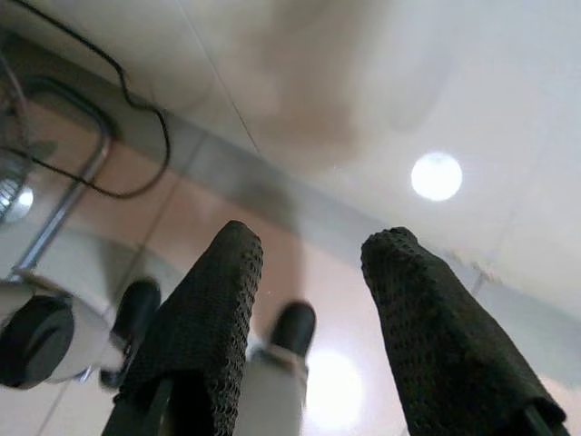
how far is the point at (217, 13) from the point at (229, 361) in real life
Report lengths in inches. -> roughly 9.3 inches
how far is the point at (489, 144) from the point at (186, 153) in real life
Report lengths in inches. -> roughly 23.7 inches
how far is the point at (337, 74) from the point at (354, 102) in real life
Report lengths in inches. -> roughly 1.3 inches
